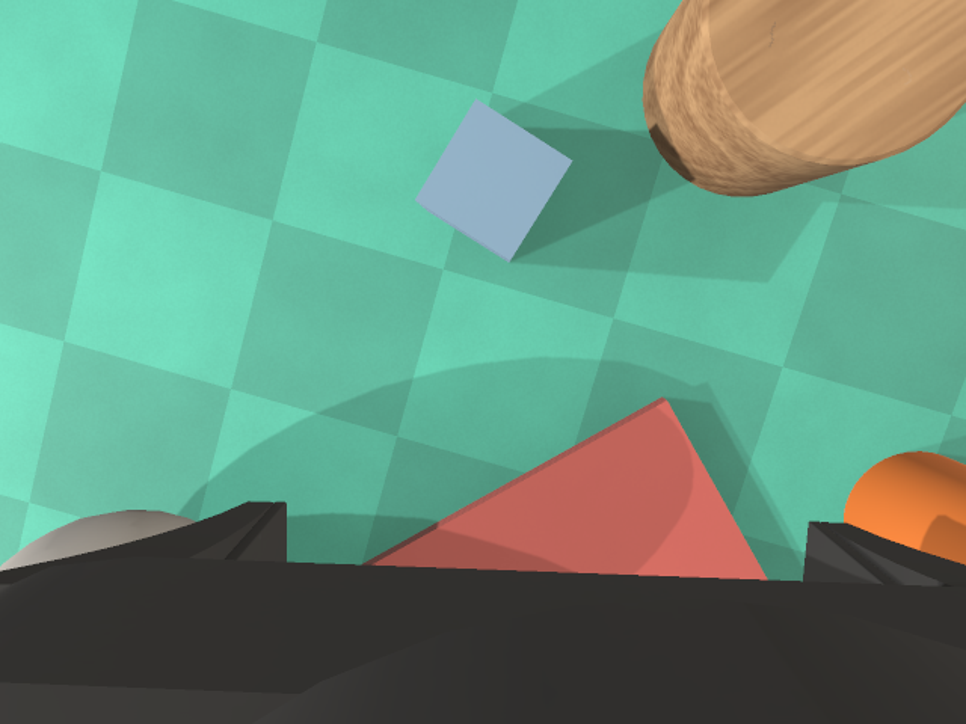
Input: How far are the fingers' ends from the block seen at x=492, y=180? (in inches) Just the number.
Output: 3.6
Input: How far are the fingers' ends from the cylinder seen at x=800, y=86? (in inches) Just the number.
Output: 3.9
Input: How far are the fingers' ends from the point at x=83, y=147? (in inches) Just the number.
Output: 6.8
Input: How far are the fingers' ends from the point at x=501, y=187? (in inches) Just the number.
Output: 3.5
Input: How far are the fingers' ends from the point at x=6, y=100? (in inches) Just the number.
Output: 7.7
